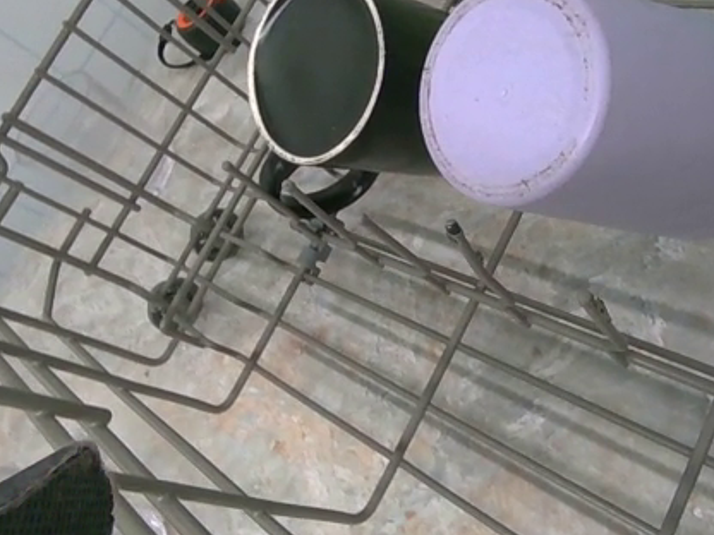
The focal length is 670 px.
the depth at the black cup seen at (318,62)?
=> About 27.4cm
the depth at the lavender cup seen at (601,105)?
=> About 15.1cm
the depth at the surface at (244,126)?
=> About 52.3cm
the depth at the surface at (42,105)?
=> About 69.4cm
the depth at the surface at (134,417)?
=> About 45.5cm
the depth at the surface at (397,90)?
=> About 25.6cm
